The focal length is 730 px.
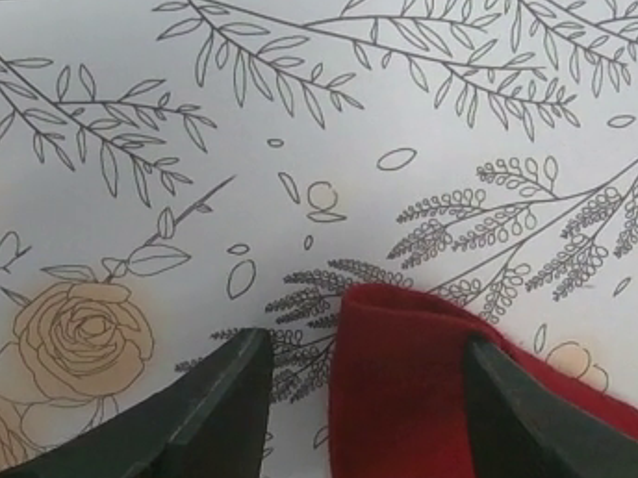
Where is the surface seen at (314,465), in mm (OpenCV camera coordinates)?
(-1, 51, 161)

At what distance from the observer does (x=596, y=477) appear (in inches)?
2.89

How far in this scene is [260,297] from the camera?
15.0cm

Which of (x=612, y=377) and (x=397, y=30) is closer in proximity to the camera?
(x=397, y=30)

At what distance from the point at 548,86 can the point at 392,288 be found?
0.169ft

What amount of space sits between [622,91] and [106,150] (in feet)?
0.337

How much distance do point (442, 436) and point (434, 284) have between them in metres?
0.036

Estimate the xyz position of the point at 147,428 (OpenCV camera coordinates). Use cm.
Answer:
(-2.2, 2.4, 9.3)

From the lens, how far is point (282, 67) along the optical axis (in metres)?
0.139

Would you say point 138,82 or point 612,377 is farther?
point 612,377

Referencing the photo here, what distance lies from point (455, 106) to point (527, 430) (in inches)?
2.91

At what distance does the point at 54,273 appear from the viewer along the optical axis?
0.146 meters

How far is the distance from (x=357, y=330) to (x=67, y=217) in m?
0.061

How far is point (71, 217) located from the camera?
0.144 m

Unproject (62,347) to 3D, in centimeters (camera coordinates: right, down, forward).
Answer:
(-5.2, 2.2, 15.0)

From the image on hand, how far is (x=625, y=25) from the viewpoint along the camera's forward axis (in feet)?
0.464

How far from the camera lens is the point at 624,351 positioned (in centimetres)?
16.0

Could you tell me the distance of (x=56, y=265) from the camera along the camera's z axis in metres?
0.146

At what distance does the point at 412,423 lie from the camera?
0.159 m
